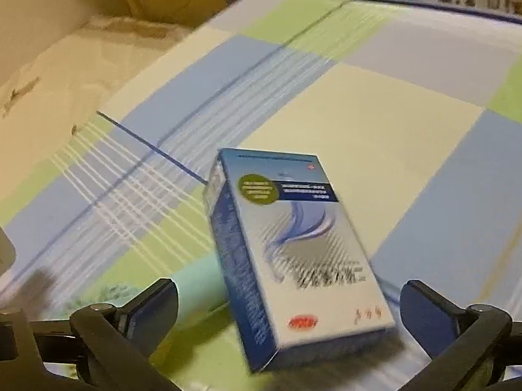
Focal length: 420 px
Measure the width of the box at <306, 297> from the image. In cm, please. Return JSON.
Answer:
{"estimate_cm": 7.0}
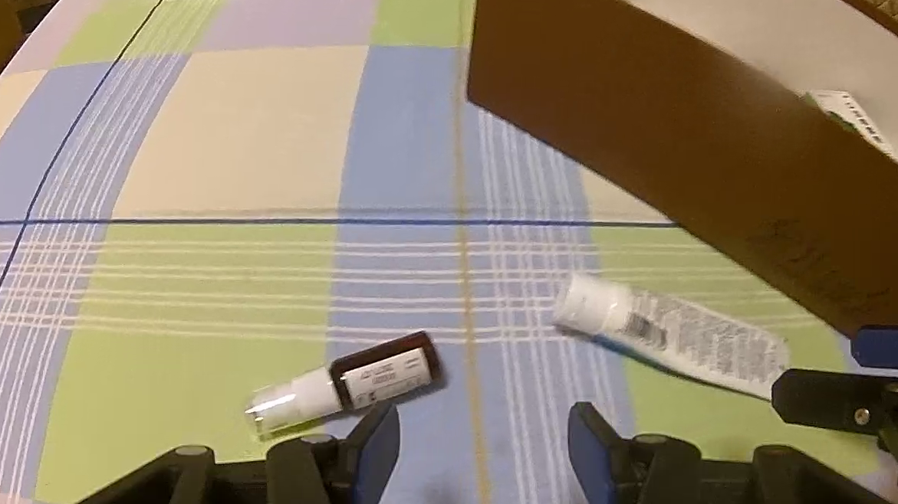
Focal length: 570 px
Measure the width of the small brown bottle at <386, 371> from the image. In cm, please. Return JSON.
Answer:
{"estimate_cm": 2.2}
